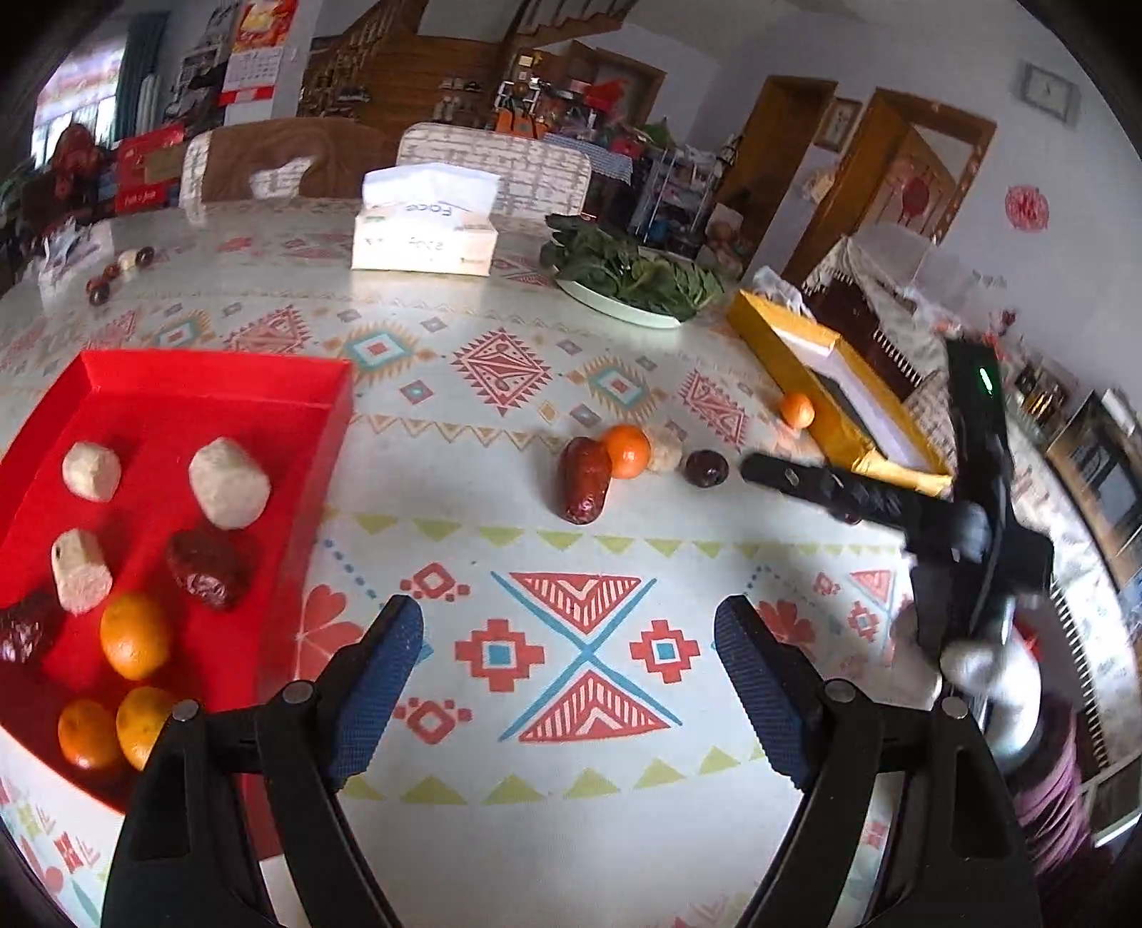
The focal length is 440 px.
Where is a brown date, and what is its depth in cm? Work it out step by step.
Location: (584, 462)
Edges: (585, 437), (585, 523)
Apparent size = 523 - 437 = 86 px
Actual size ~ 4.6 cm
Depth = focal length * actual size / apparent size = 440 * 4.6 / 86 = 23.5 cm
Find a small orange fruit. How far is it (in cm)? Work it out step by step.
Location: (628, 449)
Edges: (619, 425), (636, 476)
Apparent size = sqrt((636 - 619)**2 + (476 - 425)**2) = 54 px
Actual size ~ 3.2 cm
Depth = focal length * actual size / apparent size = 440 * 3.2 / 54 = 26.1 cm
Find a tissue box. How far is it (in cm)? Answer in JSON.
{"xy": [386, 243], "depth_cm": 33.9}
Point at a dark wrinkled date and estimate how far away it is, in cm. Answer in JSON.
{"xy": [204, 562], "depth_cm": 12.6}
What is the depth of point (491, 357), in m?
0.315
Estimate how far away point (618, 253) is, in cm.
40.7
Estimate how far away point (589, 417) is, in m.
0.300
